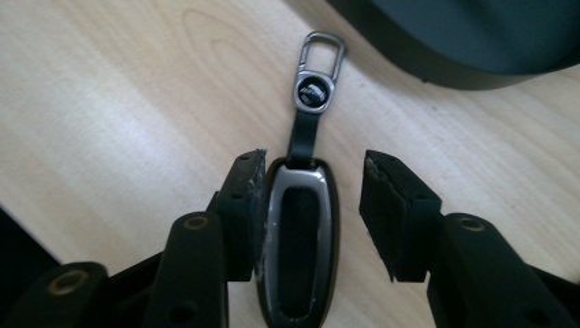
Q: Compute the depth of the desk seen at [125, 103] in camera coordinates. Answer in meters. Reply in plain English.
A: Somewhere near 0.154 m.
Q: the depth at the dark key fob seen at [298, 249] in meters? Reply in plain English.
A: I'd estimate 0.143 m.
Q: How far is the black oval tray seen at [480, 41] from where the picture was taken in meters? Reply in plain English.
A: It's 0.156 m away.
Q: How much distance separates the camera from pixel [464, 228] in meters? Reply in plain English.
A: Maybe 0.068 m.
